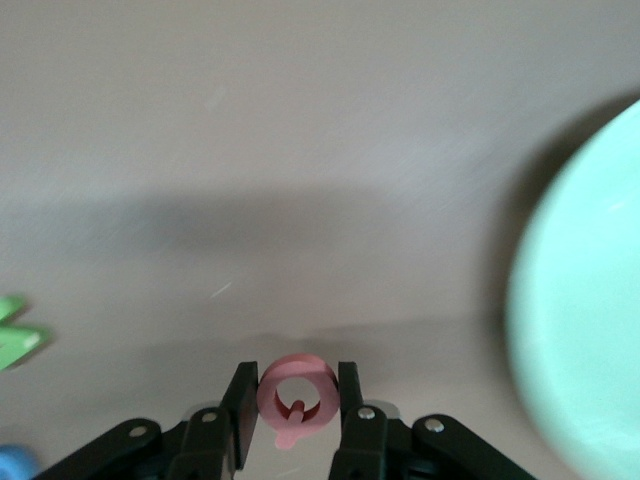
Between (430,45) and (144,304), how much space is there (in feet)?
0.599

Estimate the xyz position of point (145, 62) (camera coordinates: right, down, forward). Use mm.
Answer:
(-82, -83, 177)

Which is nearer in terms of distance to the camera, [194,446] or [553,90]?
[194,446]

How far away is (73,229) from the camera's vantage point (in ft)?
0.614

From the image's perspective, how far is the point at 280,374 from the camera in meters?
0.146

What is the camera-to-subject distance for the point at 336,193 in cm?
18.2

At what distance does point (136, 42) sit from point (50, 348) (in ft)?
0.512

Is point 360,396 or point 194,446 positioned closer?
point 194,446

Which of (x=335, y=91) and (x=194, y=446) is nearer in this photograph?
(x=194, y=446)

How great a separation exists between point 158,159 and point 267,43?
0.242 feet

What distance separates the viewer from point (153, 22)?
0.575ft

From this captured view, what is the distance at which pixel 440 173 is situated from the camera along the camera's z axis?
0.179 meters

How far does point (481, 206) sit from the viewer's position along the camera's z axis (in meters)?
0.180

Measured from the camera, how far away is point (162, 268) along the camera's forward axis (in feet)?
0.617

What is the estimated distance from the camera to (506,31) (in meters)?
0.172

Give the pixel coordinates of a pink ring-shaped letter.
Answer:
[295,395]

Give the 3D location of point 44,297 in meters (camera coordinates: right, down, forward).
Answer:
(-0.139, 0.028, 0.191)

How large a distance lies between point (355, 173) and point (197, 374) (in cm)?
12.6
